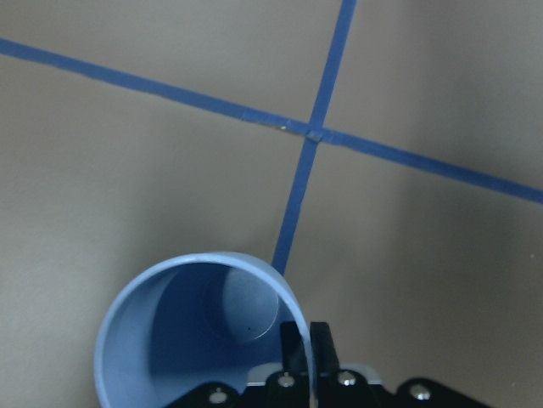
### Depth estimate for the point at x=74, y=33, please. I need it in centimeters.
25.9

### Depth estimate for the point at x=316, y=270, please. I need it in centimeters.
26.6

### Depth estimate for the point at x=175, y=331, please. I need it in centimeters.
20.3

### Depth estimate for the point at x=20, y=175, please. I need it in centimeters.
25.0

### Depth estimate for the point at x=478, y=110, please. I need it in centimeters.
28.7

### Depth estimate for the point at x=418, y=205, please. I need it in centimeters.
27.7

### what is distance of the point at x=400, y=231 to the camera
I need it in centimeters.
27.4

